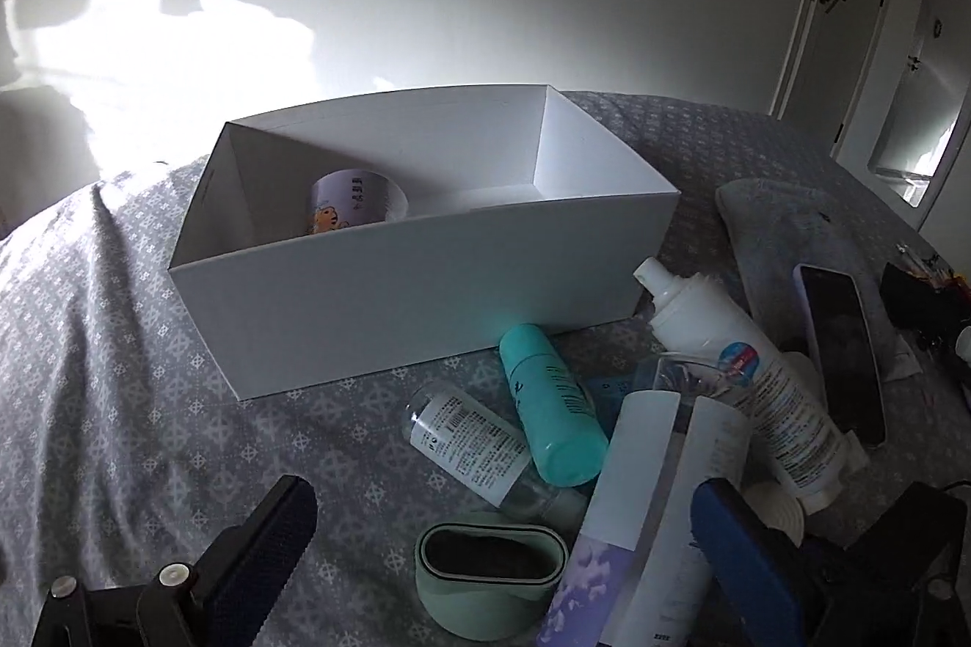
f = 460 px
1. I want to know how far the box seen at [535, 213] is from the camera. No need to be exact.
~25 cm.
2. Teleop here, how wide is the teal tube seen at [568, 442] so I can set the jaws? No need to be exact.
~4 cm.
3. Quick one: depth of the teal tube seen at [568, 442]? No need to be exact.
~23 cm.
